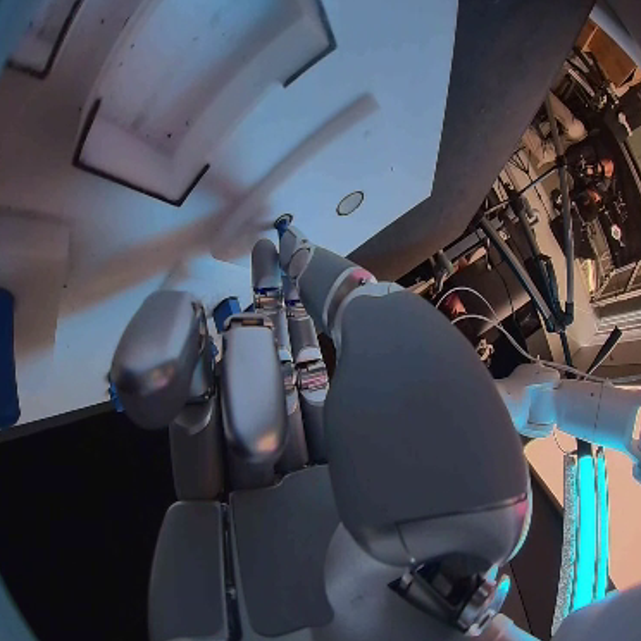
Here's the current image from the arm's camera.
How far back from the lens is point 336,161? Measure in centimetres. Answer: 11.7 centimetres.
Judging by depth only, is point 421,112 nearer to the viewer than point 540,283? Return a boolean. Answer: True
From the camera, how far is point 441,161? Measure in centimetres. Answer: 17.8 centimetres.
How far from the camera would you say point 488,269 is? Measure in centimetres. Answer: 118.0 centimetres.
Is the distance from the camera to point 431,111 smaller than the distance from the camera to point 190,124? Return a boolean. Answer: False
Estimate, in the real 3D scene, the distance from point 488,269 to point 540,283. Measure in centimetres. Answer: 83.9 centimetres.
